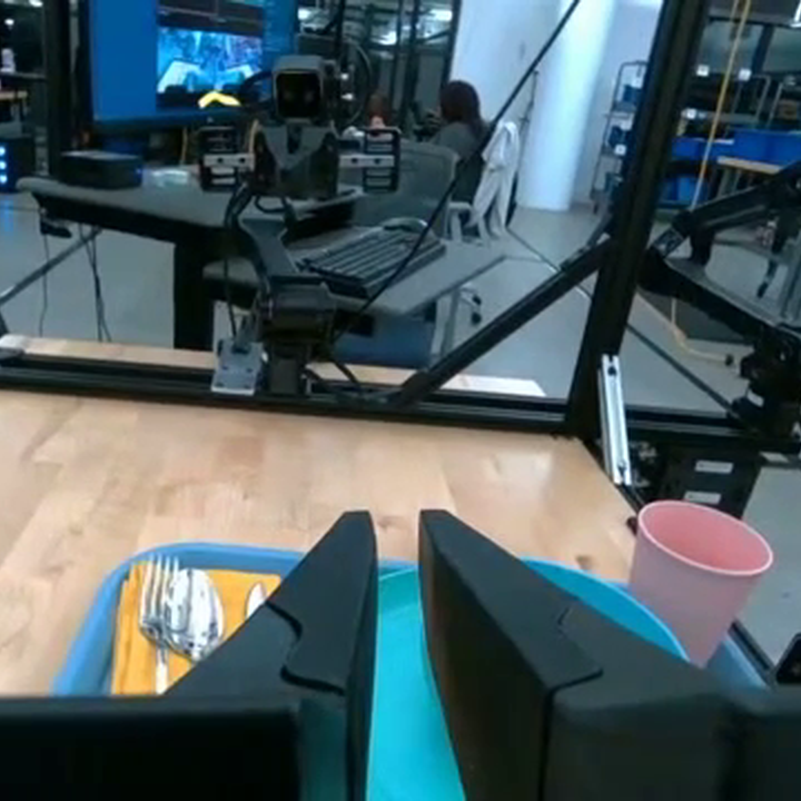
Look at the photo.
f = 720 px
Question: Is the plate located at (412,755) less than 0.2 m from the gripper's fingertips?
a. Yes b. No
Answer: b

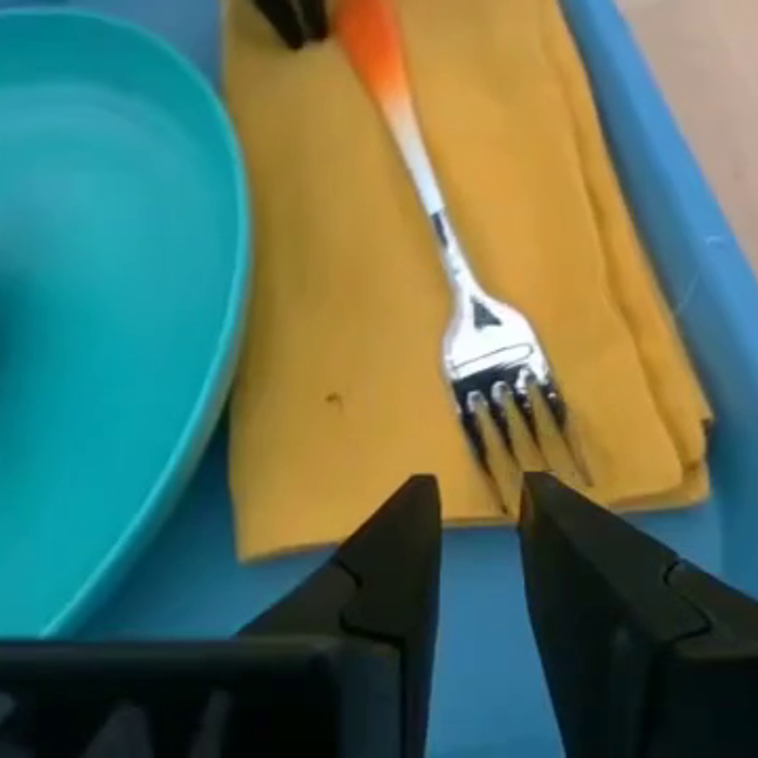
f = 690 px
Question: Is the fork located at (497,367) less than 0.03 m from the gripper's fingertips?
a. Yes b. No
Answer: b

